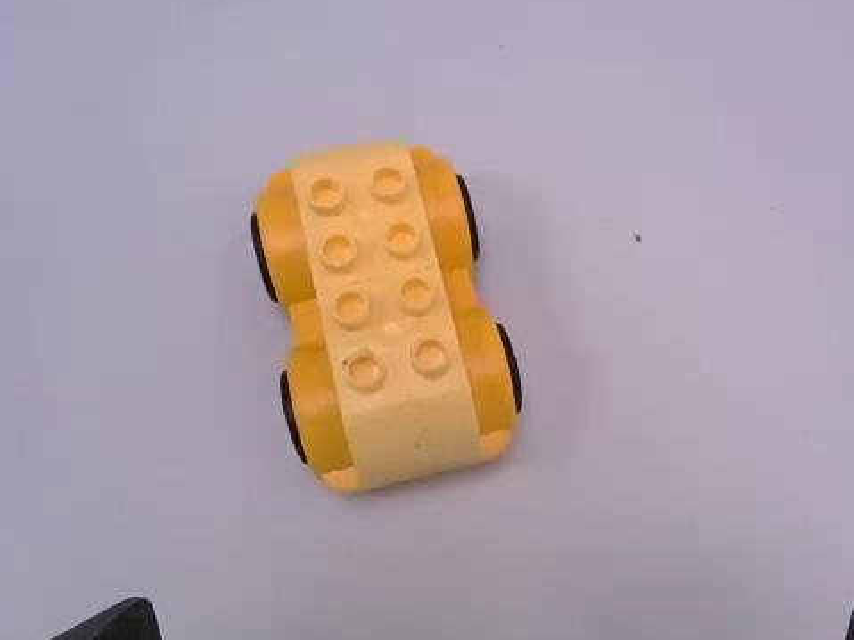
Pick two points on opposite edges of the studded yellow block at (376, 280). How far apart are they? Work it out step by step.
Physical span ≈ 8.7 cm
Edges: (348, 149), (420, 476)
Span in the image = √((420 − 348)² + (476 − 149)²) = 335 px
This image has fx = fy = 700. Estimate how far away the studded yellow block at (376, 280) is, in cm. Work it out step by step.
Distance = focal length × physical span ÷ span in the image = 700 × 8.7 ÷ 335 = 18.2 cm
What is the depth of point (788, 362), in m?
0.217
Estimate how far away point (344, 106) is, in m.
0.229
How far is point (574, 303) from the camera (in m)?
0.217
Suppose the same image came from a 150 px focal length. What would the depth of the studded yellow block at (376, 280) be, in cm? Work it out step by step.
Distance = focal length × physical span ÷ span in the image = 150 × 8.7 ÷ 335 = 3.9 cm
